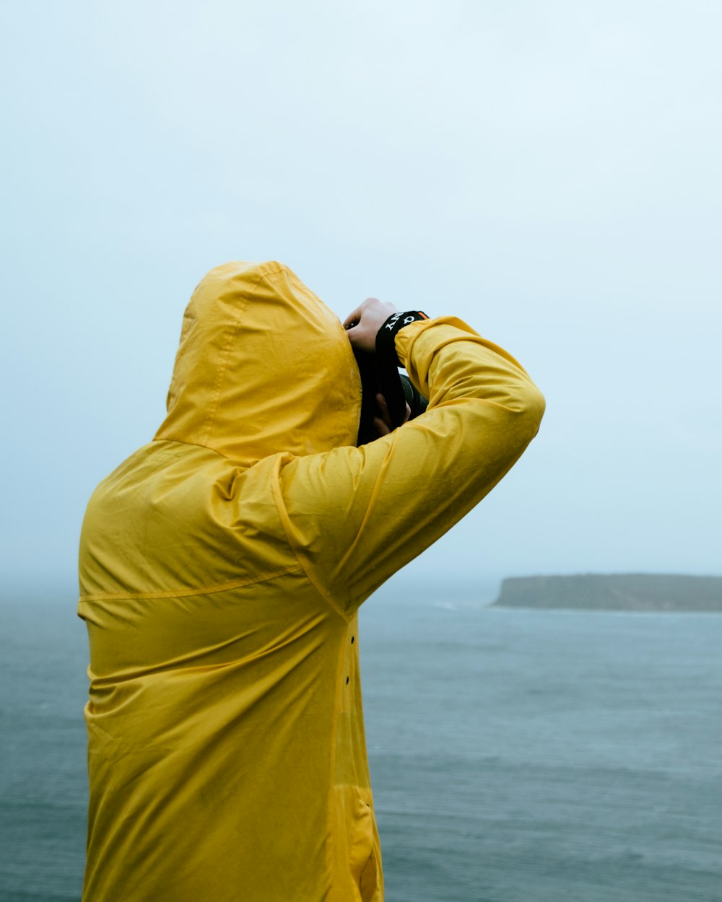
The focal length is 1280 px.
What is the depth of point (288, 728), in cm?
194.3
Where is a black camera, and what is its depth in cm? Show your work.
Position in the image: (390, 390)
Edges: (377, 356), (393, 428)
Span in pixels = √((393 - 377)² + (428 - 356)²) = 74 px
Actual span ≈ 12.8 cm
Depth = focal length · actual span / span in pixels = 1280 · 12.8 / 74 = 221.4 cm
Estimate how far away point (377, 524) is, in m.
1.854
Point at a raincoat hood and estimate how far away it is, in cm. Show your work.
Position in the image: (261, 367)
Edges: (212, 270), (306, 454)
Span in pixels = √((306 - 212)² + (454 - 270)²) = 207 px
Actual span ≈ 32.8 cm
Depth = focal length · actual span / span in pixels = 1280 · 32.8 / 207 = 202.8 cm
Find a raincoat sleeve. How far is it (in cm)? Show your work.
Position in the image: (410, 464)
Edges: (307, 574), (510, 356)
Span in pixels = √((510 - 307)² + (574 - 356)²) = 298 px
Actual span ≈ 43.8 cm
Depth = focal length · actual span / span in pixels = 1280 · 43.8 / 298 = 188.1 cm
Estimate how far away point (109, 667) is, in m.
2.029
